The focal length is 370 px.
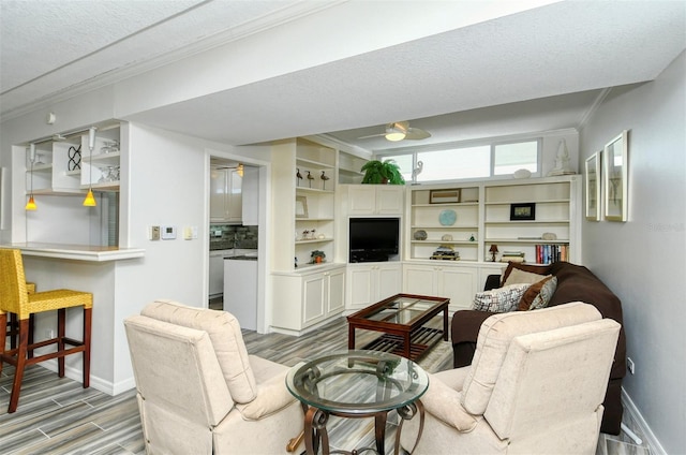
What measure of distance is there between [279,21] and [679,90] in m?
2.15

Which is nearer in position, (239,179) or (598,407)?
(598,407)

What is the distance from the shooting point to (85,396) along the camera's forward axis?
2936 millimetres

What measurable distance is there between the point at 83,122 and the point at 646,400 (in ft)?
15.4

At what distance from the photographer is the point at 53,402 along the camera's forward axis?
9.24 ft

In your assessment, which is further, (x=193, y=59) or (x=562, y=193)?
(x=562, y=193)

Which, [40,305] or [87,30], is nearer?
[87,30]

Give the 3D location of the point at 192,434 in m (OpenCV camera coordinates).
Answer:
(-0.73, 1.00, 1.82)

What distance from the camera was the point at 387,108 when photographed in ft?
8.66

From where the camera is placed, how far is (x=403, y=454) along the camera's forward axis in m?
2.15

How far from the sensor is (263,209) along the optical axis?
14.7ft

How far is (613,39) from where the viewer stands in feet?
5.53

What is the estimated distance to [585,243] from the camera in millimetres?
4285

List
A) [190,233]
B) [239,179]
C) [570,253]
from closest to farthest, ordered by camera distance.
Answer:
[190,233] → [570,253] → [239,179]

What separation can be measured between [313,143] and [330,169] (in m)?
0.48

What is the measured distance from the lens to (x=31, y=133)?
3.77 m

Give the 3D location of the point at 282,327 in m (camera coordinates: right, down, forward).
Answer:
(-0.73, 1.20, 4.48)

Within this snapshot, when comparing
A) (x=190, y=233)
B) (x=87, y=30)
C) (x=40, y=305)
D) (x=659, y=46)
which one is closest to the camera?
(x=659, y=46)

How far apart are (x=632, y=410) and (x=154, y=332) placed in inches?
120

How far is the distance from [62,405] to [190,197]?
189 cm

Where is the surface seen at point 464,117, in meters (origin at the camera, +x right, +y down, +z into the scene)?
(1.44, -1.30, 4.43)

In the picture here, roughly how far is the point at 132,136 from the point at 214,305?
340 cm

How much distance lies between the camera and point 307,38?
2.00m
